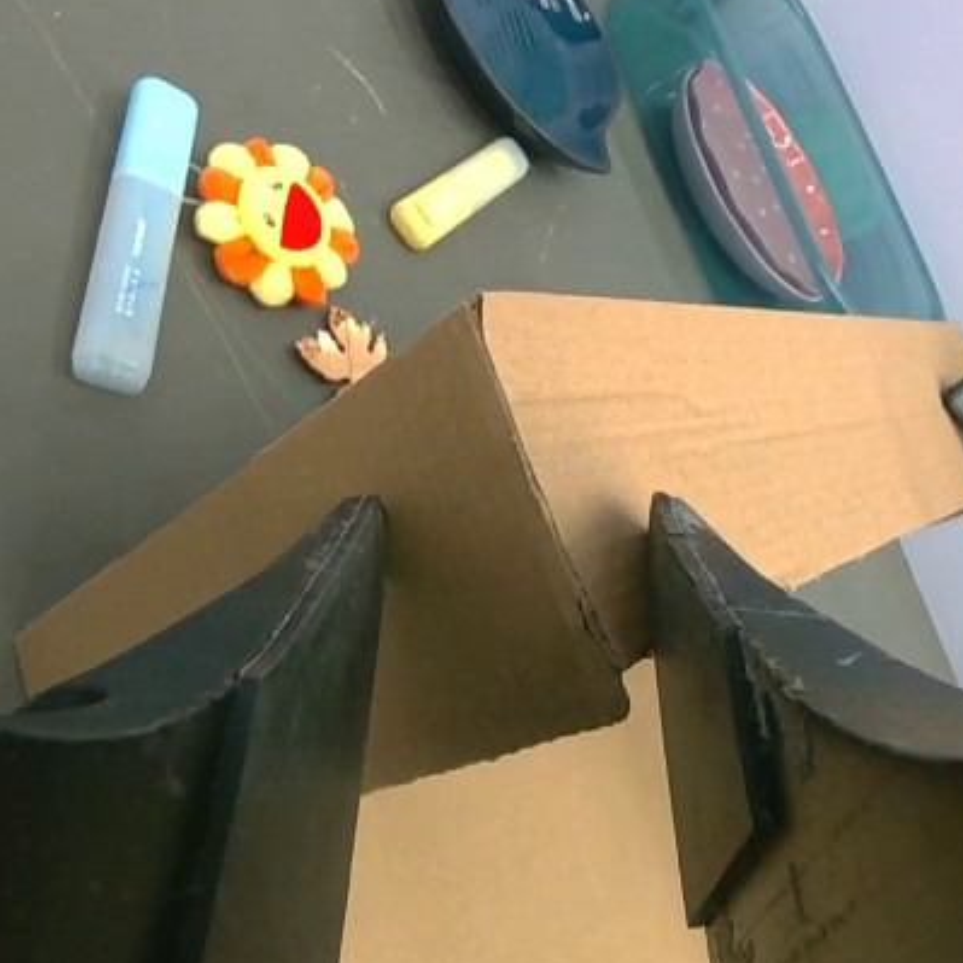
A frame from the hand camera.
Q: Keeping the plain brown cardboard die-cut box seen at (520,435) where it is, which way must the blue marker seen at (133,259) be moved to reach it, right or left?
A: right
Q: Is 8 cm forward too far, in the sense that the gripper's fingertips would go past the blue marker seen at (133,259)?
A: no
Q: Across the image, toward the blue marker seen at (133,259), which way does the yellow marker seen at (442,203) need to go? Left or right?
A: left
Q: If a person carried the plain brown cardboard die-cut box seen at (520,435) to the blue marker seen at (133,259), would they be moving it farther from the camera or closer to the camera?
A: farther
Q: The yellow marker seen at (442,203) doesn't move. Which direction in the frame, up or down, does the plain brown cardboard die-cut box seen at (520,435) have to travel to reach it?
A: up
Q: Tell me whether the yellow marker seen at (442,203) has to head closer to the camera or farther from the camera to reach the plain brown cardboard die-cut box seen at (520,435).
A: closer
